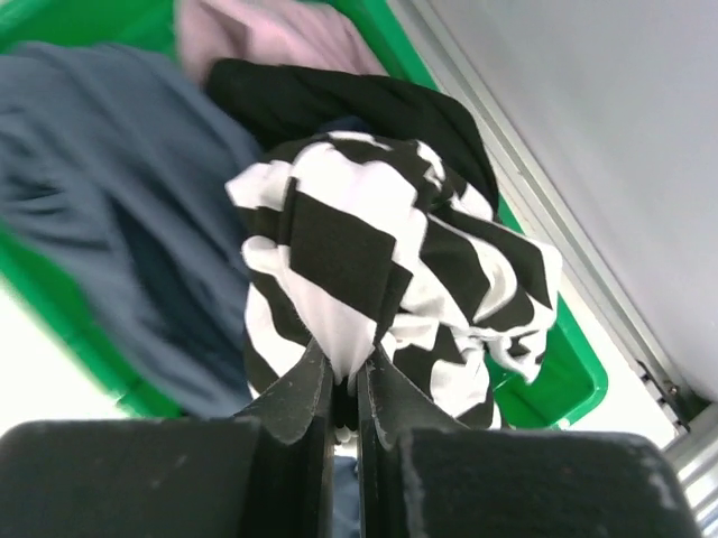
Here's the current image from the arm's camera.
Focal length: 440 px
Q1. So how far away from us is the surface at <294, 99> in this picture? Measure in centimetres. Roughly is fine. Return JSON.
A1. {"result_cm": 21}

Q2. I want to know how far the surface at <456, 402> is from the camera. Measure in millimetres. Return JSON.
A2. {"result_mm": 164}

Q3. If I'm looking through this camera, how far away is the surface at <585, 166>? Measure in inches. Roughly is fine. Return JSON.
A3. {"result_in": 12}

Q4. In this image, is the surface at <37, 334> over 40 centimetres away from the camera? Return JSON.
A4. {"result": false}

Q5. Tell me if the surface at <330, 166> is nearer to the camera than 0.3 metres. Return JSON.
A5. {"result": true}

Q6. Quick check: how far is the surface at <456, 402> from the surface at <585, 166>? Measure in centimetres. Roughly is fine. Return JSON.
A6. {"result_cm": 21}

